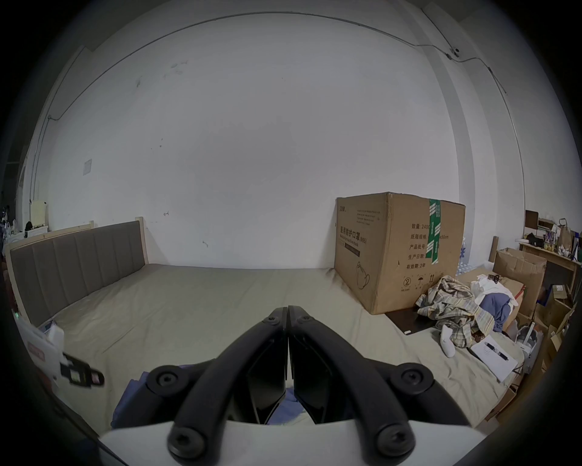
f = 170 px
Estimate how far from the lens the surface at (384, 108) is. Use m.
1.042
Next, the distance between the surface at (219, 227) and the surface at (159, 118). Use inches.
44.2
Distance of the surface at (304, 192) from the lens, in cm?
113.5
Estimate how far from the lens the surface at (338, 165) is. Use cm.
111.5
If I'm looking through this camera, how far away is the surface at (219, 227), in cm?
113.5
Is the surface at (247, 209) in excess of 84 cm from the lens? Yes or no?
Yes.
